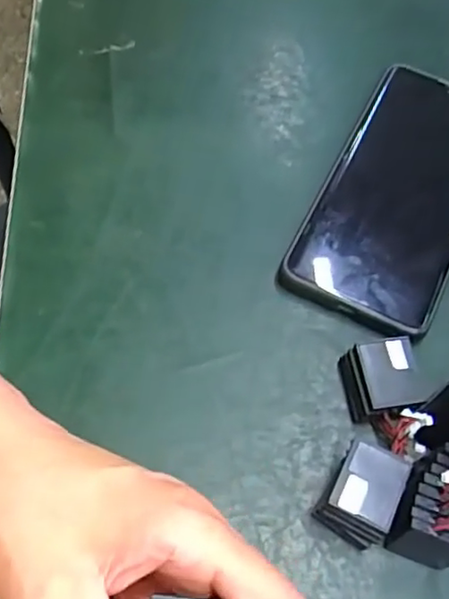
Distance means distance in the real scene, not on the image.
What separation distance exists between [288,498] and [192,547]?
0.274 ft

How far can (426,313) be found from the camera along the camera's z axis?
0.300m

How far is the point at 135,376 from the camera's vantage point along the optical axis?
0.279 meters

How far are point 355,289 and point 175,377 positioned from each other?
0.315 feet

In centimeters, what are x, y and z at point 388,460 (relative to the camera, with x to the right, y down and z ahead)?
(6.6, 6.5, 24.9)

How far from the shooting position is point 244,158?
349 mm

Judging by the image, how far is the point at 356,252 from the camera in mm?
312

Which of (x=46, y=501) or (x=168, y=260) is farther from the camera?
(x=168, y=260)

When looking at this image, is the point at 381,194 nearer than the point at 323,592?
No

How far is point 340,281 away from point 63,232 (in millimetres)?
141

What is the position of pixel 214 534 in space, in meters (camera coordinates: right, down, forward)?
(-0.003, 0.073, 0.190)

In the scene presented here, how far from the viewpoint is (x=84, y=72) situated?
37.1 centimetres

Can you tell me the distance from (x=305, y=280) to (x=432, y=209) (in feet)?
0.265

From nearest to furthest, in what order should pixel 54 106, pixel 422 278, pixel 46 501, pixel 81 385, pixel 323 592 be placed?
pixel 46 501
pixel 323 592
pixel 81 385
pixel 422 278
pixel 54 106

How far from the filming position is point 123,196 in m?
0.336

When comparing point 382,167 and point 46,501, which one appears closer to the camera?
point 46,501

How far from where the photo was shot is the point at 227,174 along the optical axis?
34.3cm

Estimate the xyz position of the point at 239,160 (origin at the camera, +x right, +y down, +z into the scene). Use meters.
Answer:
(0.008, -0.076, 0.348)

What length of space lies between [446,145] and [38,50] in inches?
9.48

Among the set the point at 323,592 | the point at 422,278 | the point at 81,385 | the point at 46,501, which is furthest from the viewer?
the point at 422,278

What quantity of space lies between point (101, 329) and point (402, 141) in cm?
19.1

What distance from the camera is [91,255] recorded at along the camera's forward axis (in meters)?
0.313

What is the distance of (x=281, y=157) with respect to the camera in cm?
34.7
